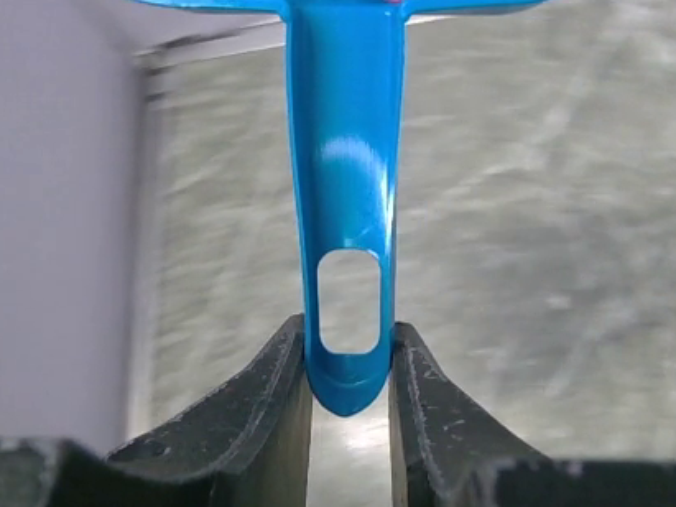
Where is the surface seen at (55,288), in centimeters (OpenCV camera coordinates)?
(-21.0, 2.6, 49.4)

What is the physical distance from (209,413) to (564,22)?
54.8 centimetres

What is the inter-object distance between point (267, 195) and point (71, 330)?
188 millimetres

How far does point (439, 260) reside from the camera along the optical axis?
502mm

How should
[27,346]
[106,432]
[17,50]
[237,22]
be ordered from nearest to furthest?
[27,346], [17,50], [106,432], [237,22]

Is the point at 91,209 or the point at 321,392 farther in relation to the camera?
the point at 91,209

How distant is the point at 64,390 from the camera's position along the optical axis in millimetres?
488

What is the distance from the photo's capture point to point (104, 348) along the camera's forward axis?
539mm

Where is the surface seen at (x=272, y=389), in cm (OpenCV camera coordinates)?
(-1.0, 2.1, 10.0)

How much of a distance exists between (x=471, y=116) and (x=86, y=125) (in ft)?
1.070

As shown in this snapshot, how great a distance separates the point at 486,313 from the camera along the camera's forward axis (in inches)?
18.85

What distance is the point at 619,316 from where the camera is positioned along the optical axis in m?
0.453

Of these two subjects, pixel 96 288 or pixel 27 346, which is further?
pixel 96 288

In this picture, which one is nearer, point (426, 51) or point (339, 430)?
point (339, 430)

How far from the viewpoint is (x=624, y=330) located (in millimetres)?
449

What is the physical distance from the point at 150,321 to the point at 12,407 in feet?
0.442

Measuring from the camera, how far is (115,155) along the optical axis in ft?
1.956

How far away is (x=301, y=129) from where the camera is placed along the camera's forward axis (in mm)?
116

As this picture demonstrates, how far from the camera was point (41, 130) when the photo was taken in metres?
0.506

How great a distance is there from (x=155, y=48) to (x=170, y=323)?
11.20 inches

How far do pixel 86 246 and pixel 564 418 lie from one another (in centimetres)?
39.6

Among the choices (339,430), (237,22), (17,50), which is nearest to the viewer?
(339,430)

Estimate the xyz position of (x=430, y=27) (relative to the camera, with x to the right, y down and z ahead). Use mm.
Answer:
(83, -203, 575)
